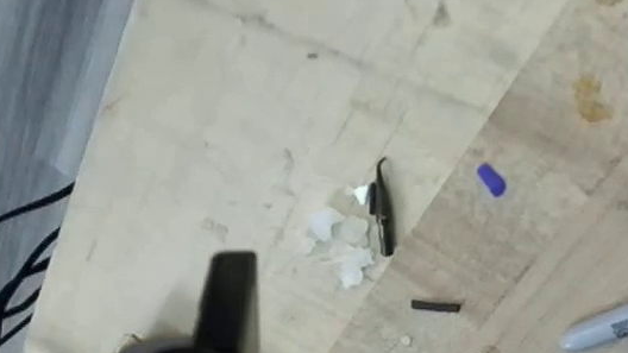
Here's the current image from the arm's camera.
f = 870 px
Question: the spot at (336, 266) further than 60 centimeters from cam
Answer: No

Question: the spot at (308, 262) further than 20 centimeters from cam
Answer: Yes

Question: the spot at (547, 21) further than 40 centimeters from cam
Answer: No

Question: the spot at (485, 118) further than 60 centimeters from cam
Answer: No

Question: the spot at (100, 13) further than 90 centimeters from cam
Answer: Yes

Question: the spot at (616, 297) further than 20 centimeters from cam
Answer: Yes

